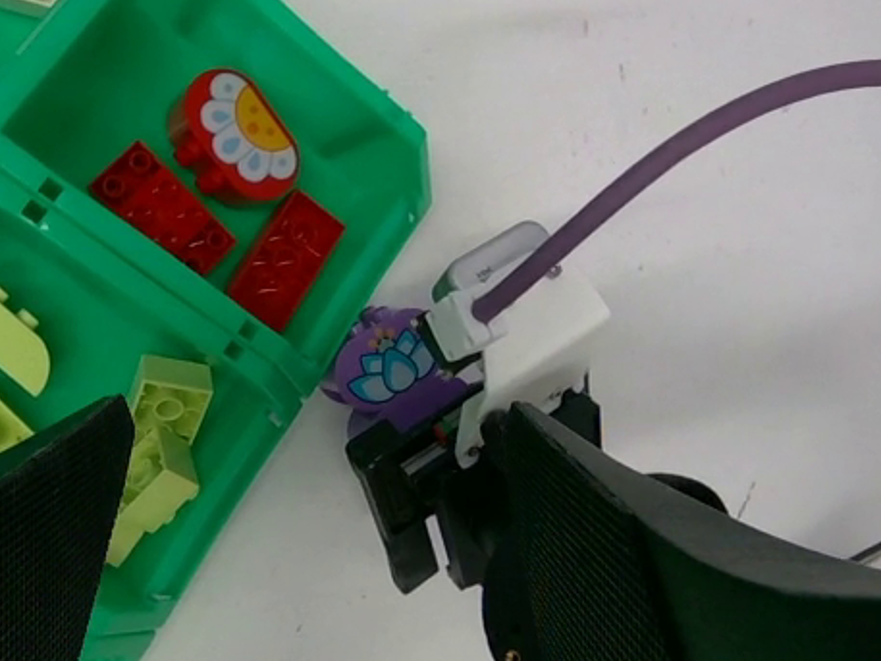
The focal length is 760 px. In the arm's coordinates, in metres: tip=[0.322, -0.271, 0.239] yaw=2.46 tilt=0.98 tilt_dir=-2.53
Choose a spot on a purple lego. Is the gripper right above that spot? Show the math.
Purple lego: pixel (382, 374)
Going straight down, the gripper lands at: (162, 376)
Error right in the image ≈ 0.106 m
Error up in the image ≈ 0.001 m
Image right, in the arm's axes = (cos(yaw), sin(yaw)) = (cos(2.46), sin(2.46)) = (-0.777, 0.630)
Image up, in the arm's axes = (-sin(yaw), cos(yaw)) = (-0.630, -0.777)
Move = error right × image right + error up × image up = 0.106 × (-0.777, 0.630) + 0.001 × (-0.630, -0.777) = (-0.083, 0.066) m
Goal = tip + move = (0.322, -0.271) + (-0.083, 0.066) = (0.239, -0.205) m
Length of the move = √((-0.083)² + 0.066²) = 0.106 m
Lined up (within 0.02 m)? 0.106 ≥ 0.02, so no
